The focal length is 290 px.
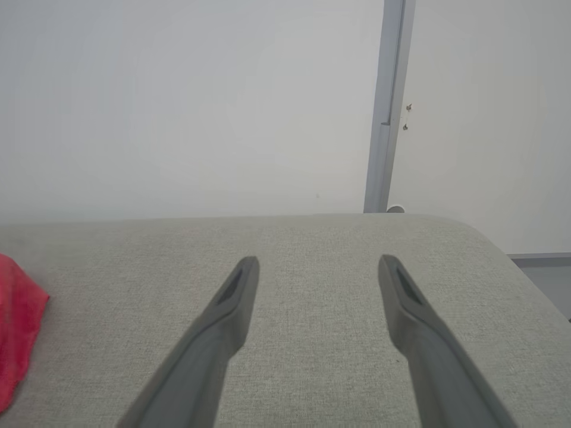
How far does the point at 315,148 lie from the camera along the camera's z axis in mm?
565

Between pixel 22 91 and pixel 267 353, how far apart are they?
583 mm

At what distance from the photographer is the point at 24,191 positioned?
1.894 ft

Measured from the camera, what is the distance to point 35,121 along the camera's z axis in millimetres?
519

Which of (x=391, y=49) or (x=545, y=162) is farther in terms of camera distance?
(x=545, y=162)

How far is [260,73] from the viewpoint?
499 mm

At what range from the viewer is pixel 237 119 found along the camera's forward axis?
533mm

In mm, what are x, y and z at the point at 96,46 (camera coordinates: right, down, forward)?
(-296, -263, 471)

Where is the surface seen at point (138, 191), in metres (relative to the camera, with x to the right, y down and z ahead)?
(-0.284, -0.043, 0.590)

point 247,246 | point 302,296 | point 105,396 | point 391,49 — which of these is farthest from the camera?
point 391,49

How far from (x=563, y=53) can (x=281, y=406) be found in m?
0.767

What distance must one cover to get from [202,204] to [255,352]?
0.420m

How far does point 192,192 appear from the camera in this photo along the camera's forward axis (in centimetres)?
59.6

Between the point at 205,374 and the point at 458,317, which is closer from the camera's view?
the point at 205,374

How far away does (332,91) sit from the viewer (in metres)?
0.516

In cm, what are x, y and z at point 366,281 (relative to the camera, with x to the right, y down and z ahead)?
(8.4, 7.1, 30.1)

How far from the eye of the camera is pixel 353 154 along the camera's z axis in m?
0.575

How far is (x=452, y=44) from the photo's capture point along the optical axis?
50.0 centimetres

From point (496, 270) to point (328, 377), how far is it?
247 mm

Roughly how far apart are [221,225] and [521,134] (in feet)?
2.104

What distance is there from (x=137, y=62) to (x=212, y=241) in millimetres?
331

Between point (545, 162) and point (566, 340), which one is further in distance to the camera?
point (545, 162)

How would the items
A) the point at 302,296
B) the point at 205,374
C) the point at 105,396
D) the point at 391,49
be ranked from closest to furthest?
the point at 205,374 → the point at 105,396 → the point at 302,296 → the point at 391,49
